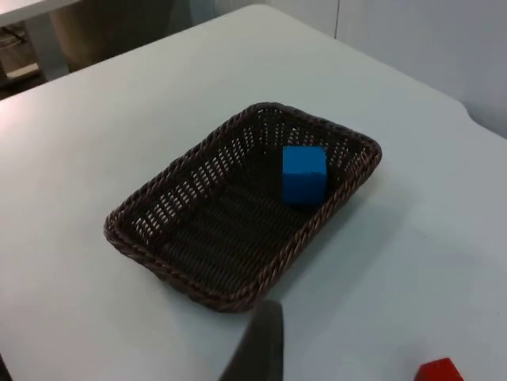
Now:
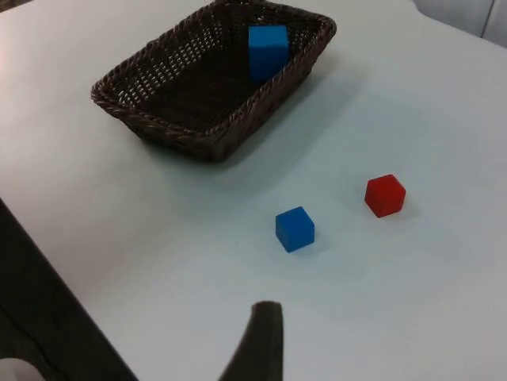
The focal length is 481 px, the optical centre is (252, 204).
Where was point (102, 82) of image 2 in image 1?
[118, 212]
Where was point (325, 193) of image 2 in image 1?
[368, 366]
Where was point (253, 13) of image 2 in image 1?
[287, 123]
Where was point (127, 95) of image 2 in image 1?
[144, 222]
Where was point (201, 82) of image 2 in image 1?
[227, 201]
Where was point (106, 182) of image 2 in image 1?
[114, 333]
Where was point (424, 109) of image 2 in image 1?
[480, 252]
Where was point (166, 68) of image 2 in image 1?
[190, 187]
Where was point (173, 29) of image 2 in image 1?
[200, 145]
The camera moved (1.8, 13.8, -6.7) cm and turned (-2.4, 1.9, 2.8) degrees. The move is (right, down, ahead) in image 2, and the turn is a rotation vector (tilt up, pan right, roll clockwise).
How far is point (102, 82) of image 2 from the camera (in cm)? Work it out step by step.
Match in image 1: (118, 212)
Lens distortion: small
With the camera's turn undone = (118, 212) rotated by (2.4, -1.9, -2.8) degrees = (101, 199)
Shift in y = 199 - 82 = 117 px
Pixels from centre = 199 - 204 = -5 px
Depth = (focal length * move down - pixels from centre * move ahead) / shift = (481 * 13.8 - (-5) * (-6.7)) / 117 = (6637.8 - 33.5) / 117 = 6604.3 / 117 = 56.4 cm
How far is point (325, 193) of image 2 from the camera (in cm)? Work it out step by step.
Match in image 1: (368, 366)
Lens distortion: small
With the camera's turn undone = (368, 366) rotated by (2.4, -1.9, -2.8) degrees = (357, 337)
Shift in y = 337 - 193 = 144 px
Pixels from centre = 337 - 204 = 133 px
Depth = (focal length * move down - pixels from centre * move ahead) / shift = (481 * 13.8 - 133 * (-6.7)) / 144 = (6637.8 - (-891.1)) / 144 = 7528.9 / 144 = 52.3 cm
